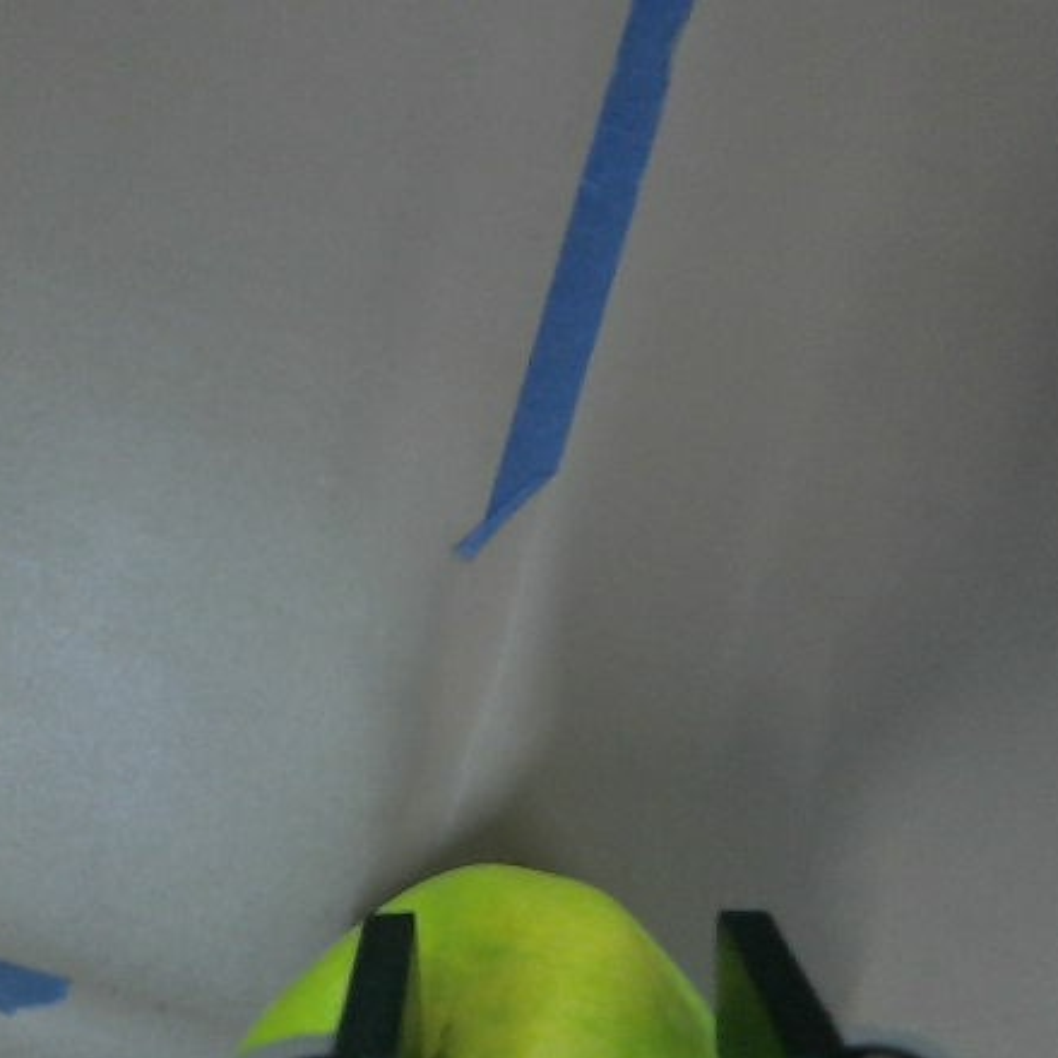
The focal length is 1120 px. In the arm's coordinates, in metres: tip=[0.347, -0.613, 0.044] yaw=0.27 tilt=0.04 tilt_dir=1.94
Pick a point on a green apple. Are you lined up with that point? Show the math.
Green apple: at (566, 1035)
Going straight down, the gripper lands at: (550, 880)
Offset right in the image ~ -0.002 m
Offset up in the image ~ 0.006 m (measured parallel to the ground, though from here the point appears below the landing spot)
Image right, in the arm's axes = (cos(yaw), sin(yaw)) = (cos(0.27), sin(0.27)) = (0.964, 0.267)
Image up, in the arm's axes = (-sin(yaw), cos(yaw)) = (-0.267, 0.964)
Move = offset right * image right + offset up * image up = -0.002 * (0.964, 0.267) + 0.006 * (-0.267, 0.964) = (-0.004, 0.005) m
Target = tip + move = (0.347, -0.613) + (-0.004, 0.005) = (0.343, -0.608) m
Length of the move = sqrt((-0.004)**2 + 0.005**2) = 0.006 m
Lined up (within 0.02 m)? 0.006 < 0.02, so yes
